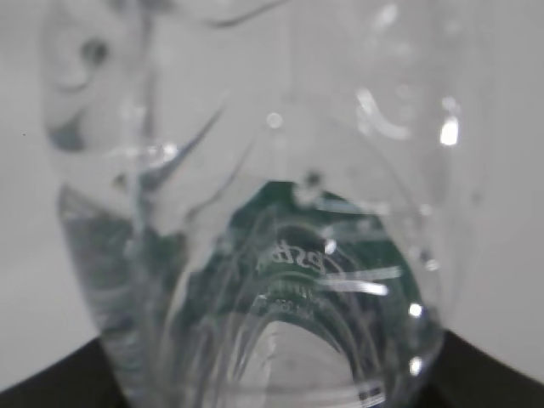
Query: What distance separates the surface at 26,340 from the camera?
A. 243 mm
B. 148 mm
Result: A
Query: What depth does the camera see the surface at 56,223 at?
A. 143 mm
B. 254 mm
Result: B
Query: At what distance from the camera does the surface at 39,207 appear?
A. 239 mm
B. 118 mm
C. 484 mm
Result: A
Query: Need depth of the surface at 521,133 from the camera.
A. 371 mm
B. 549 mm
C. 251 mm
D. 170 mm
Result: A
